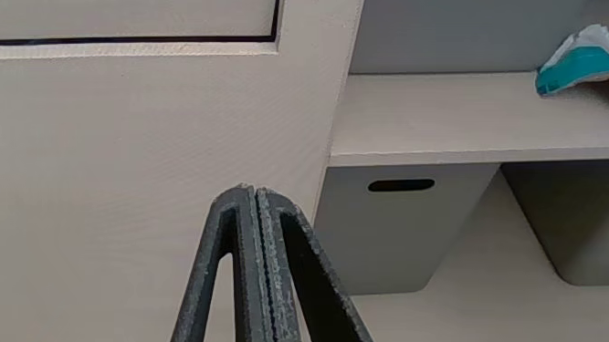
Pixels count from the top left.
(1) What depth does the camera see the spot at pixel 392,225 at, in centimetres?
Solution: Approx. 81 cm.
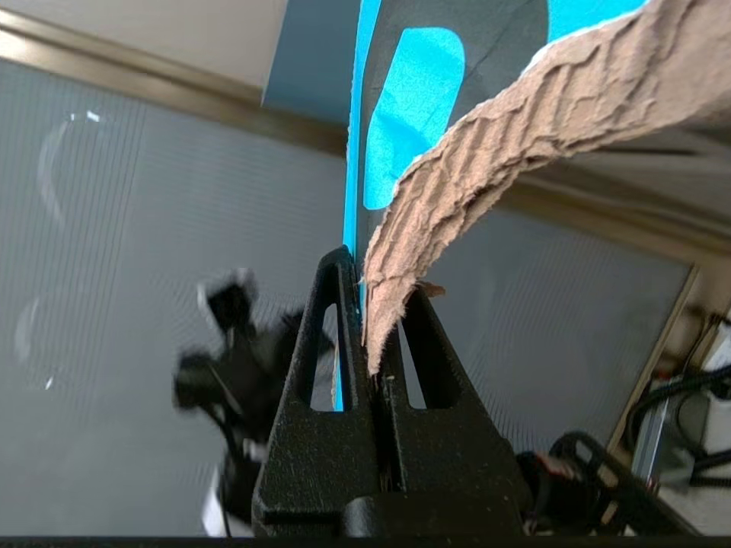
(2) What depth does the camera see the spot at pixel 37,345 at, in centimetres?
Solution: Approx. 74 cm.
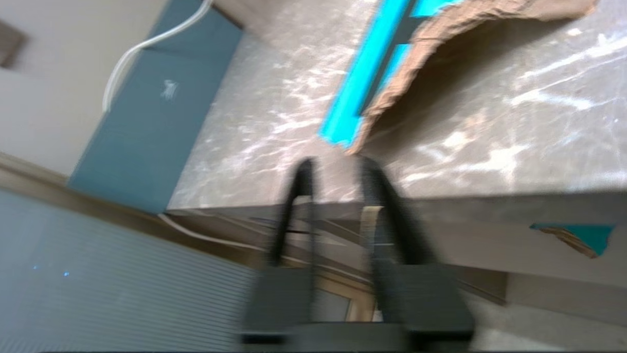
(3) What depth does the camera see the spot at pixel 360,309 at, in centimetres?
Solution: Approx. 117 cm.
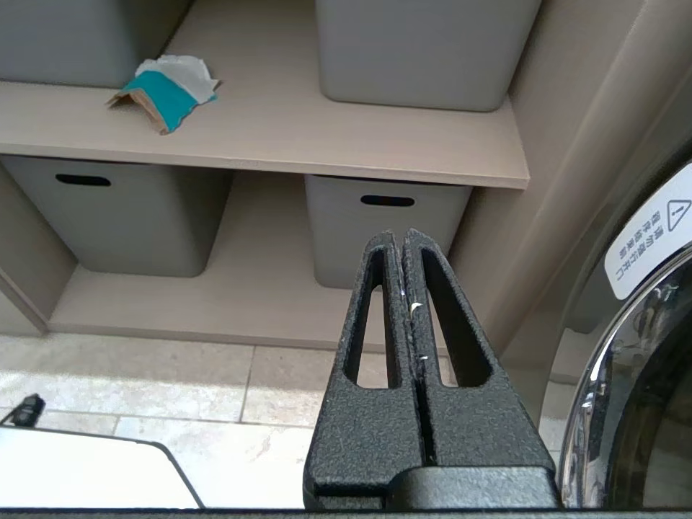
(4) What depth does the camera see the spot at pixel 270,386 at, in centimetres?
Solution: Approx. 85 cm.
